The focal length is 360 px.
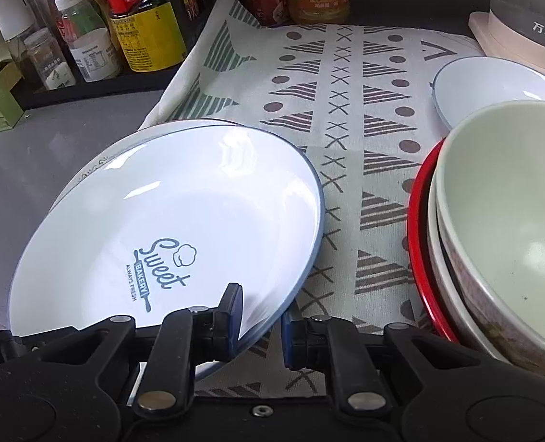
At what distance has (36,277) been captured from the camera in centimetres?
17.8

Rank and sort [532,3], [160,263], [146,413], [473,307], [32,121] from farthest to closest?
[32,121], [532,3], [160,263], [473,307], [146,413]

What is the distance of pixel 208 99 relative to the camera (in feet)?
1.130

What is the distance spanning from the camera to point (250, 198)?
19.9 centimetres

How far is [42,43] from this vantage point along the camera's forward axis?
34.8cm

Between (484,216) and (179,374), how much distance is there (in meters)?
0.170

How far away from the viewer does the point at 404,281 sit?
0.694 ft

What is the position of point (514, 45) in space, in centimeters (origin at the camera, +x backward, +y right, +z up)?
(-29.0, 26.7, 18.9)

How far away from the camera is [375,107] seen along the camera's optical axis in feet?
1.001

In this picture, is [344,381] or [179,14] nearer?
[344,381]

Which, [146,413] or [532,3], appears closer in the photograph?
[146,413]

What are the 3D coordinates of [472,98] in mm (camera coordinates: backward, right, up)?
(-284, 189, 114)

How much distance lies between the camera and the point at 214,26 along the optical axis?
34.3cm

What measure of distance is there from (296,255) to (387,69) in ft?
0.902

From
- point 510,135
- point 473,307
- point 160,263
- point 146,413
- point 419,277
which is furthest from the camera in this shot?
point 160,263

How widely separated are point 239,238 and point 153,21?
0.261m

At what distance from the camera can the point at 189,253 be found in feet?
0.645

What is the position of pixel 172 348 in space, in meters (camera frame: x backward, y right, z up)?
(-0.075, -0.022, -0.029)

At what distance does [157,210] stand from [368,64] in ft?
0.886

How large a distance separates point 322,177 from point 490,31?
301 millimetres

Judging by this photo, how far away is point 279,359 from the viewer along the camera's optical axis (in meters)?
0.193

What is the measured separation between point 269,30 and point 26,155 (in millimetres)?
345

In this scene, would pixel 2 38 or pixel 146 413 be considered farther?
pixel 2 38
